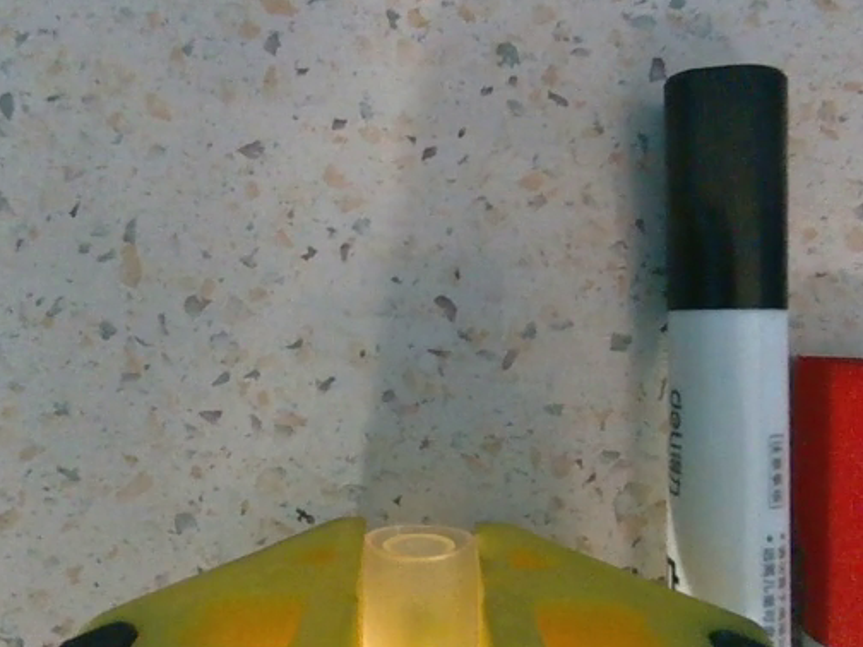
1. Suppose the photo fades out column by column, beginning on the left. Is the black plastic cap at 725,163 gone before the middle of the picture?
No.
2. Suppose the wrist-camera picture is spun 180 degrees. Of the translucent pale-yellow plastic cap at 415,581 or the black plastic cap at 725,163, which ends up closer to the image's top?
The translucent pale-yellow plastic cap.
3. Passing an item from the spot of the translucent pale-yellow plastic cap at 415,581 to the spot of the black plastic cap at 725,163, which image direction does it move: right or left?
Right.
